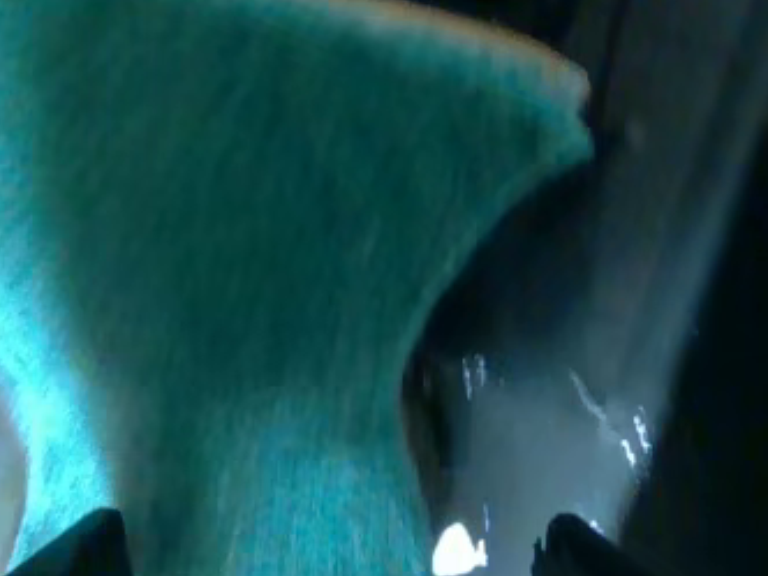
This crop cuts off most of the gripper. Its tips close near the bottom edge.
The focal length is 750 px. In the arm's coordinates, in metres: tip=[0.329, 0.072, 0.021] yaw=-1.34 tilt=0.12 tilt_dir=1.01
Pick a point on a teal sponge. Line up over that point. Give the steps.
Teal sponge: pixel (213, 264)
Where the gripper would land: (324, 551)
Offset right in the image ≈ -0.011 m
Offset up in the image ≈ 0.040 m
Image right, in the arm's axes = (cos(yaw), sin(yaw)) = (cos(-1.34), sin(-1.34)) = (0.229, -0.973)
Image up, in the arm's axes = (-sin(yaw), cos(yaw)) = (0.973, 0.229)
Move = offset right × image right + offset up × image up = -0.011 × (0.229, -0.973) + 0.040 × (0.973, 0.229) = (0.036, 0.020) m
Goal = tip + move = (0.329, 0.072) + (0.036, 0.020) = (0.365, 0.092) m
Length of the move = √(0.036² + 0.020²) = 0.041 m
Already lined up (within 0.02 m)? 0.041 ≥ 0.02, so no
